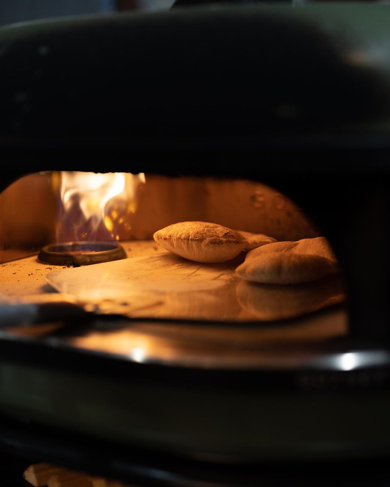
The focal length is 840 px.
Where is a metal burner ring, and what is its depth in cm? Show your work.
Position in the image: (81, 253)
Endpoints: (38, 255), (124, 251)
Size in pixels = √((124 - 38)² + (255 - 251)²) = 86 px
Physical size ≈ 14.6 cm
Depth = focal length × physical size / size in pixels = 840 × 14.6 / 86 = 142.6 cm
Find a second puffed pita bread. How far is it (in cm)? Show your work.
Position in the image: (289, 262)
Endpoints: (236, 269), (335, 257)
Size in pixels = √((335 - 236)² + (269 - 257)²) = 100 px
Physical size ≈ 14.2 cm
Depth = focal length × physical size / size in pixels = 840 × 14.2 / 100 = 119.3 cm
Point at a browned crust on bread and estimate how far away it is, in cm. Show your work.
Position in the image: (201, 241)
Endpoints: (153, 236), (244, 246)
Size in pixels = √((244 - 153)² + (246 - 236)²) = 92 px
Physical size ≈ 14.5 cm
Depth = focal length × physical size / size in pixels = 840 × 14.5 / 92 = 132.4 cm
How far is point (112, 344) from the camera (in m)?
1.043
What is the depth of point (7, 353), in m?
1.082
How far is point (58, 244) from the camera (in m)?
1.449
